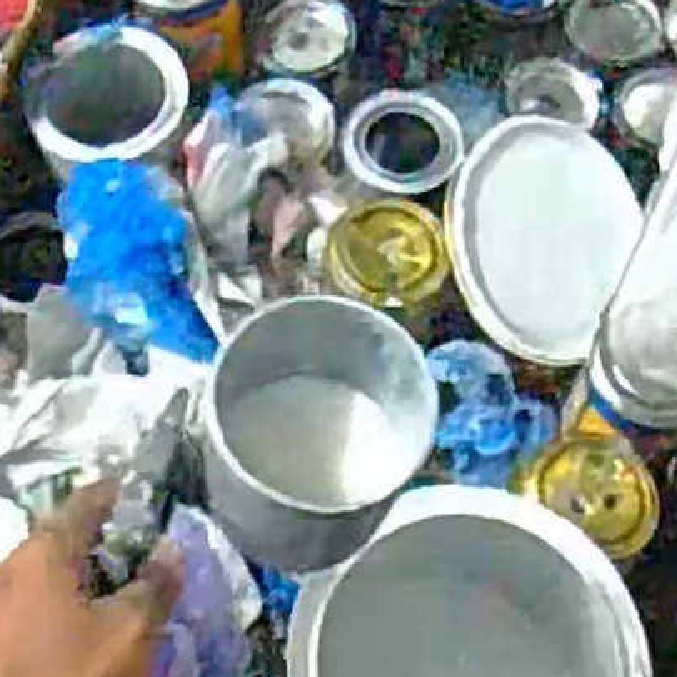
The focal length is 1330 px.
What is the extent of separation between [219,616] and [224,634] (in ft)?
0.035

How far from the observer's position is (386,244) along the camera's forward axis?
0.781 m

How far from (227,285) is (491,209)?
16.6 centimetres

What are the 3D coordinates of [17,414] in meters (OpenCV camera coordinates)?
(-0.199, 0.047, 0.826)

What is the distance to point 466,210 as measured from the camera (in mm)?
794

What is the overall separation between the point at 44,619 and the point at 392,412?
0.474 feet

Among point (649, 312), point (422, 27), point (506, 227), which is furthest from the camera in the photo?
point (422, 27)

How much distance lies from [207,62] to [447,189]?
19.1 cm

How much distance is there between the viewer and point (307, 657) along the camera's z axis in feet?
2.062

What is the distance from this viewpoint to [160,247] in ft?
2.496

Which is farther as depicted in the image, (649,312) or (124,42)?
(124,42)

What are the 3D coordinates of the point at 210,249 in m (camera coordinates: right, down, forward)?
(-0.075, -0.052, 0.776)

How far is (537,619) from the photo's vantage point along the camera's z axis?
2.570 ft

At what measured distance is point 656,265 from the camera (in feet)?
1.410

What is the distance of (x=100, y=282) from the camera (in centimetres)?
79.9

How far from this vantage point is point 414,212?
2.598ft

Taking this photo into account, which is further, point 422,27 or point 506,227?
point 422,27

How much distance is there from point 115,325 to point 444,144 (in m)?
0.234

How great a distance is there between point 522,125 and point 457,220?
80 millimetres

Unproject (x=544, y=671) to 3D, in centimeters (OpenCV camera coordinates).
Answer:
(11.6, 18.7, 77.9)

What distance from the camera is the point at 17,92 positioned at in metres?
0.817

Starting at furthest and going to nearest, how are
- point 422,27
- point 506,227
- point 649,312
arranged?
point 422,27 → point 506,227 → point 649,312

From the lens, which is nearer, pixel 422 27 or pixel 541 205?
pixel 541 205
